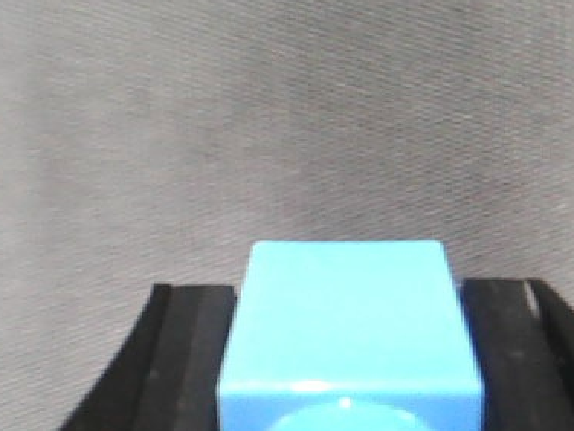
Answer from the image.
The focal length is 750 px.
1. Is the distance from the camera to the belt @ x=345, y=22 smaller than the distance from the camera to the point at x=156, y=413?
No.
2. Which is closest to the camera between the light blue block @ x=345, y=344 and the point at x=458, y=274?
It's the light blue block @ x=345, y=344.
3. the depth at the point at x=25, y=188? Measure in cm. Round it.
The camera is 20 cm from the point at x=25, y=188.
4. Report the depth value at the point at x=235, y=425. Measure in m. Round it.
It's 0.08 m away.
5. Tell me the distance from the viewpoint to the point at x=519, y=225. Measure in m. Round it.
I'd say 0.19 m.
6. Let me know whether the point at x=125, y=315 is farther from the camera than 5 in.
Yes.
